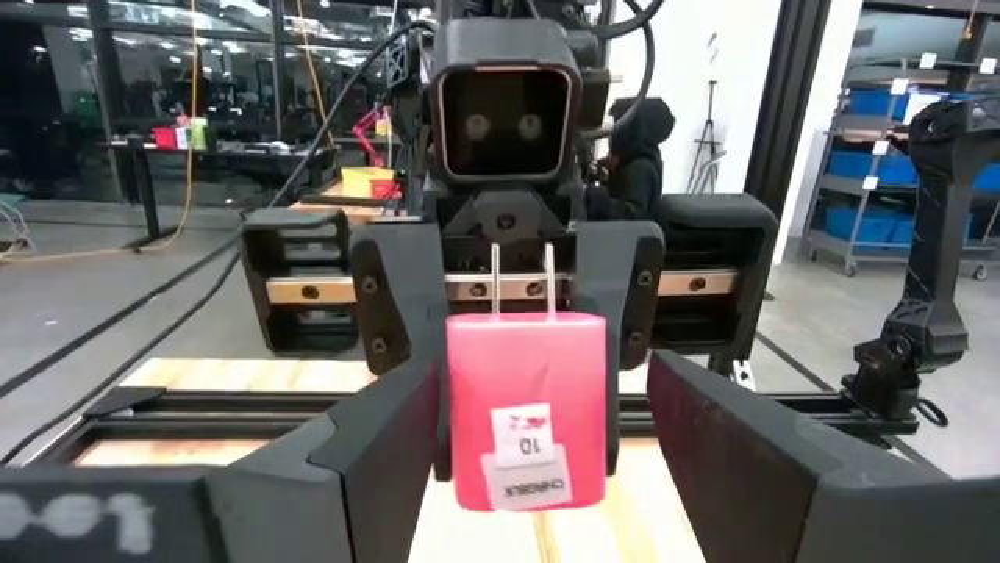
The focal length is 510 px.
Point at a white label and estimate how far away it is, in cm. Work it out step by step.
Pixel: (528, 487)
Edge pixels: (486, 484), (568, 474)
Apparent size = √((568 − 486)² + (484 − 474)²) = 83 px
Real size ≈ 1.6 cm
Depth = focal length × real size / apparent size = 510 × 1.6 / 83 = 9.8 cm
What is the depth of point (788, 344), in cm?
284.9
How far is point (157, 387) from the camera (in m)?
0.640
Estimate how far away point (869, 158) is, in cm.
411.5
